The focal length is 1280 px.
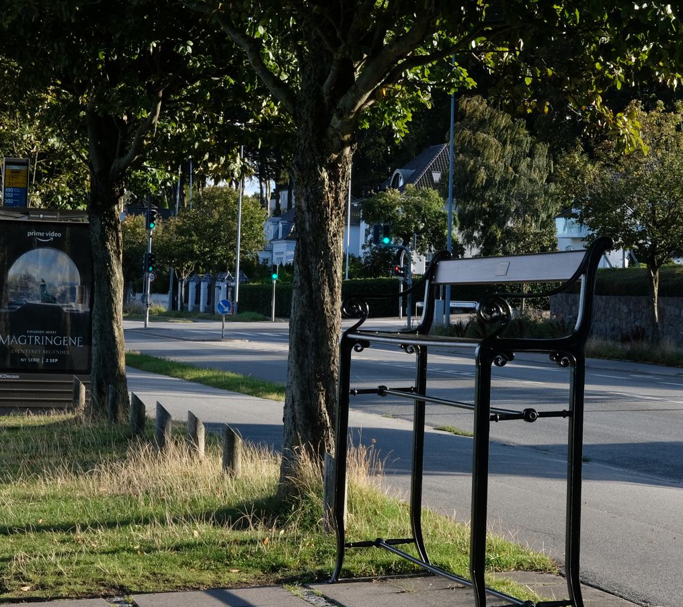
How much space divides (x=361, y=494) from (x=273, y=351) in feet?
88.0

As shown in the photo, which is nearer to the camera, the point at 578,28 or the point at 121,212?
the point at 578,28

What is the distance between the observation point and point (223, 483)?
363 inches

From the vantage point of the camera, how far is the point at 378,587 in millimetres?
6663

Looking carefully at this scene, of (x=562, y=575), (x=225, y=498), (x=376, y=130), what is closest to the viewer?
(x=562, y=575)

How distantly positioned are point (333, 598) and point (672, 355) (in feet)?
89.0

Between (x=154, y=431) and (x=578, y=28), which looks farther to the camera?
(x=154, y=431)

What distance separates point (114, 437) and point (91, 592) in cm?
650

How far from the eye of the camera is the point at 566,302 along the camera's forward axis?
44.1m

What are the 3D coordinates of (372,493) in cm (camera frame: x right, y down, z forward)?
(22, 132, 887)

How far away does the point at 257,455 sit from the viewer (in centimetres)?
1057

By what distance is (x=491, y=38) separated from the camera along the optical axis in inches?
386

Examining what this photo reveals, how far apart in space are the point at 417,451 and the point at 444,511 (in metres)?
2.39

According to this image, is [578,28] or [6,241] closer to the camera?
[578,28]

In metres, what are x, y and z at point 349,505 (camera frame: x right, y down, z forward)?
(0.06, 1.34, 8.48)

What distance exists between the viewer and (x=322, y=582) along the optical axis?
22.2 feet

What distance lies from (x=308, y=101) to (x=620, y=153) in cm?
373

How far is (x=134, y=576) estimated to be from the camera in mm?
6766

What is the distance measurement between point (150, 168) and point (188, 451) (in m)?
10.7

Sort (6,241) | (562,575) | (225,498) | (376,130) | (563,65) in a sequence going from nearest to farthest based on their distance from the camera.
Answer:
1. (562,575)
2. (225,498)
3. (563,65)
4. (376,130)
5. (6,241)

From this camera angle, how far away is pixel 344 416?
7.25 m

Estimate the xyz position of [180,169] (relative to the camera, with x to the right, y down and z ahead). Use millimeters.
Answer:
(-2161, -1798, 17495)

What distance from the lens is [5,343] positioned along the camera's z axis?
1663 cm
